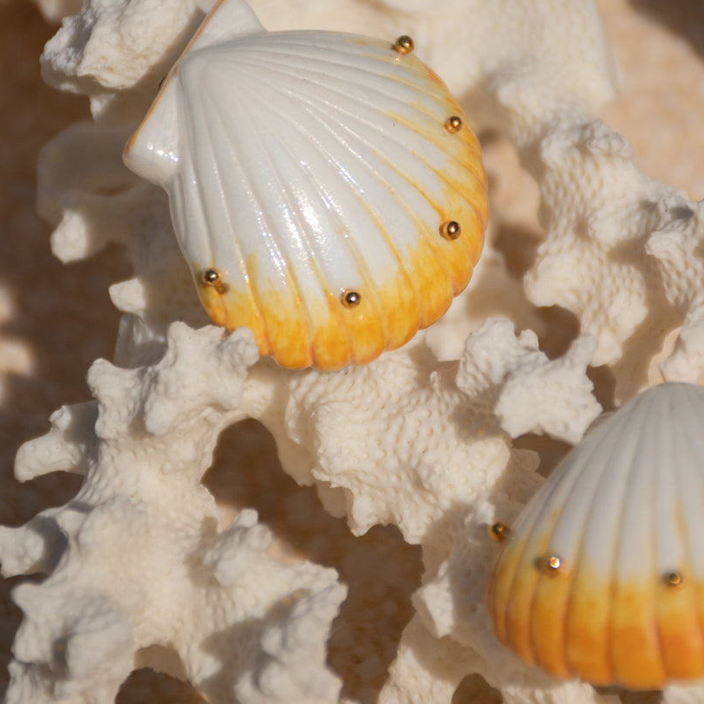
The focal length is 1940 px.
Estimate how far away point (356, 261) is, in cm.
13.6
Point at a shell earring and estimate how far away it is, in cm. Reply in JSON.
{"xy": [314, 185], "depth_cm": 13.5}
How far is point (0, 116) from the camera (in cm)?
18.4
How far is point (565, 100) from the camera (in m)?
0.158
